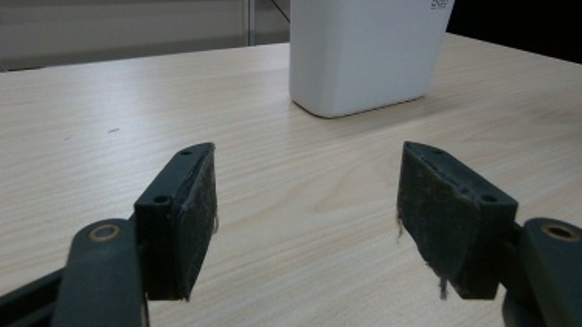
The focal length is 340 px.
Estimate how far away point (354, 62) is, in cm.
27.7
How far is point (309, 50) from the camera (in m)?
0.280
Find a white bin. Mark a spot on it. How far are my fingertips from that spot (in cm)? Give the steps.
Where the fingertips would meet: at (309, 163), depth ≈ 11.4 cm
White bin: at (368, 19), depth ≈ 26.2 cm
Forward = object depth - fingertip depth = 26.2 - 11.4 = 14.8 cm
Right of the fingertips ≈ 5.9 cm
Down from the fingertips ≈ -10.3 cm
Total distance = sqrt(forward^2 + right^2 + down^2) = sqrt(14.8^2 + 5.9^2 + (-10.3)^2) = 19.0 cm
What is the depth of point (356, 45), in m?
0.269
